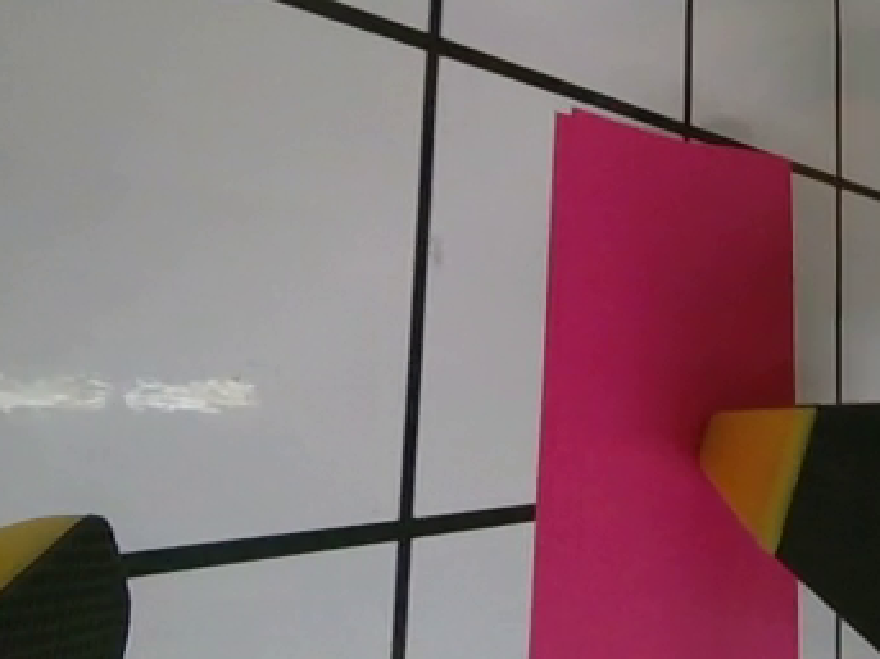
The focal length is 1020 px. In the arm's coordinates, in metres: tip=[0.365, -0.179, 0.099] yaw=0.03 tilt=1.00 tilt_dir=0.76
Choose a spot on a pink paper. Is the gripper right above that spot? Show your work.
Pink paper: pixel (663, 637)
Going straight down, the gripper lands at: (62, 474)
Error right in the picture ≈ 0.161 m
Error up in the picture ≈ -0.057 m
Picture right, in the arm's axes = (cos(yaw), sin(yaw)) = (cos(0.03), sin(0.03)) = (1.000, 0.030)
Picture up, in the arm's axes = (-sin(yaw), cos(yaw)) = (-0.030, 1.000)
Move = error right × picture right + error up × picture up = 0.161 × (1.000, 0.030) + (-0.057) × (-0.030, 1.000) = (0.163, -0.052) m
Target = tip + move = (0.365, -0.179) + (0.163, -0.052) = (0.528, -0.231) m
Length of the move = √(0.163² + (-0.052)²) = 0.171 m
Lined up (within 0.02 m)? 0.171 ≥ 0.02, so no
